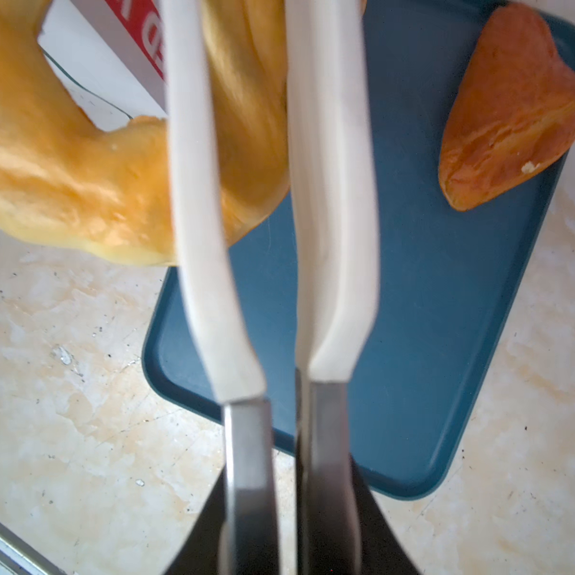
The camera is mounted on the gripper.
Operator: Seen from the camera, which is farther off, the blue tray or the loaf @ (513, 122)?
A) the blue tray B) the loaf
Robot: A) the blue tray
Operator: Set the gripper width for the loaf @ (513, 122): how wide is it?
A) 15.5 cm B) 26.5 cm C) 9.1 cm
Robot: C) 9.1 cm
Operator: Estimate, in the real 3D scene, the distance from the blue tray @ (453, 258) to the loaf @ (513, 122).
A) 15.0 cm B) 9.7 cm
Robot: B) 9.7 cm
